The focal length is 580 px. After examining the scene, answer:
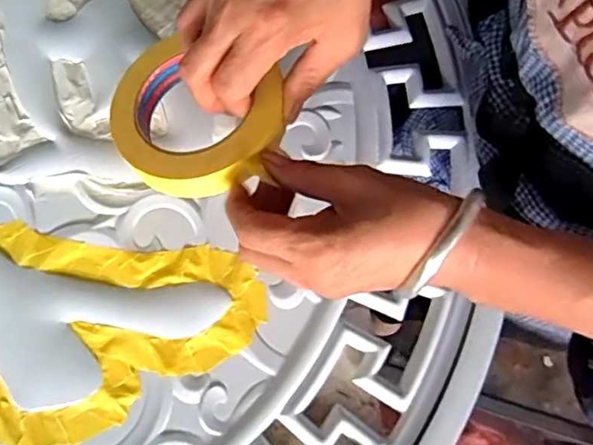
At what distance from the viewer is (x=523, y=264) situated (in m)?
0.309

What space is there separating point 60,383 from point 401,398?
0.775ft

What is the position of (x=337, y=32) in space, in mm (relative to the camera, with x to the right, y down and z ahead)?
(21, -107, 333)

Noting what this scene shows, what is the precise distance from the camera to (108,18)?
0.433 m

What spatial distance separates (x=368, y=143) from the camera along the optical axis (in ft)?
1.506

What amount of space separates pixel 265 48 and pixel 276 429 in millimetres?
265

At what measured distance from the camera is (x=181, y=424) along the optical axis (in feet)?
1.280

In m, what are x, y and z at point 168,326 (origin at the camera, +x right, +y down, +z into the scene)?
(-0.091, 0.073, 0.399)

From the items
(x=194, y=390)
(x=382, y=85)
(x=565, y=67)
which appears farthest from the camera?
(x=382, y=85)

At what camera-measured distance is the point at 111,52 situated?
427 millimetres

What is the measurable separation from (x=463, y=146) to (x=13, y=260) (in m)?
0.346

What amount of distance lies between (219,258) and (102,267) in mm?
85

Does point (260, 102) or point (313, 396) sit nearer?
point (260, 102)

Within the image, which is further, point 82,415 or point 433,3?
point 433,3

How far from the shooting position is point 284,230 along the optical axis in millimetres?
306

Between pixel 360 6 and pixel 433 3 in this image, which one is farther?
pixel 433 3

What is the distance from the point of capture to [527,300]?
324 mm

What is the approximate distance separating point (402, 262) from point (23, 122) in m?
0.292

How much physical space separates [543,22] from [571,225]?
13.3cm

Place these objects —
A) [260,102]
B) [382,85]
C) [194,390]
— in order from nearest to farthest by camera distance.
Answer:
[260,102] < [194,390] < [382,85]

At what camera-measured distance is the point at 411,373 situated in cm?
43.2

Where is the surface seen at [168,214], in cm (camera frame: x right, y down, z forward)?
(-9.6, -0.6, 41.7)

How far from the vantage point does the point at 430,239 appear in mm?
305
